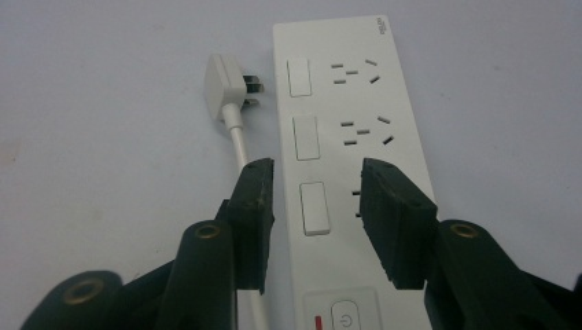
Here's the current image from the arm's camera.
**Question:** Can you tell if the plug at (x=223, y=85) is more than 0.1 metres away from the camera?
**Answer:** Yes

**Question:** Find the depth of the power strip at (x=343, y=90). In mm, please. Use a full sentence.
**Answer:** The camera is separated from the power strip at (x=343, y=90) by 196 millimetres.

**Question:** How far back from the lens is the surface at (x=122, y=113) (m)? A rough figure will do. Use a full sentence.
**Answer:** From the lens, the surface at (x=122, y=113) is about 0.22 metres away.

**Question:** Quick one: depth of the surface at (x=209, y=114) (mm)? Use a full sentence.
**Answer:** Measured from the camera, the surface at (x=209, y=114) is 219 millimetres away.

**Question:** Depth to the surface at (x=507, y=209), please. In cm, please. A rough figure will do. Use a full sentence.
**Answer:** Along the camera's viewing axis, the surface at (x=507, y=209) is 19 centimetres out.

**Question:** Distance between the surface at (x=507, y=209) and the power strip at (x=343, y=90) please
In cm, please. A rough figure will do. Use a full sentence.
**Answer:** Measured point to point, the surface at (x=507, y=209) and the power strip at (x=343, y=90) are 13 centimetres apart.

